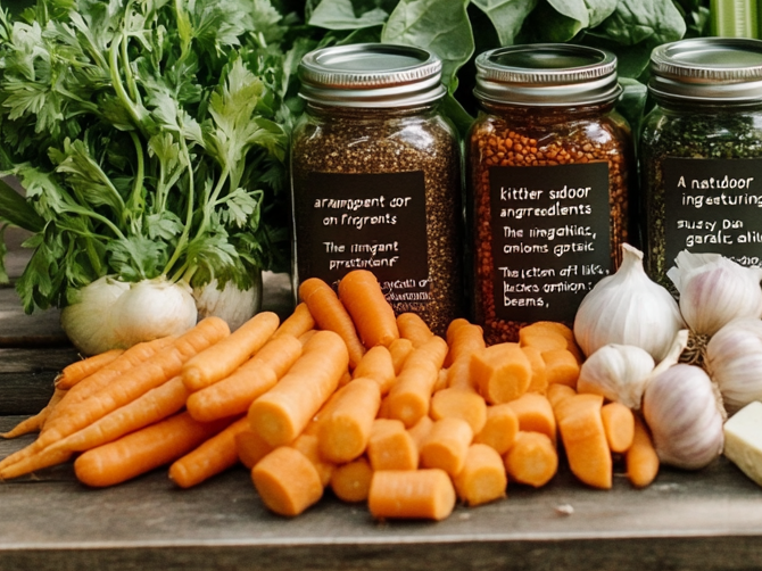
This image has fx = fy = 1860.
Could you tell me the width of the orange carrot at (142,450)? Measure in cm.
Answer: 1.8 centimeters
Roughly how long would you say the jar of red lentils at (544,182) is?
Options: 14.2 centimeters | 9.0 centimeters
Answer: 14.2 centimeters
How wide is the jar of red lentils at (544,182) where the fingers would close on it?
Options: 7.7 centimeters | 3.7 centimeters
Answer: 7.7 centimeters
Depth to the jar of red lentils at (544,182), please.
Options: 29.8 centimeters | 51.2 centimeters | 87.9 centimeters | 150.9 centimeters
Answer: 87.9 centimeters
Quick one: depth of the orange carrot at (142,450)?
Options: 81.7 centimeters | 48.5 centimeters | 28.9 centimeters
Answer: 81.7 centimeters
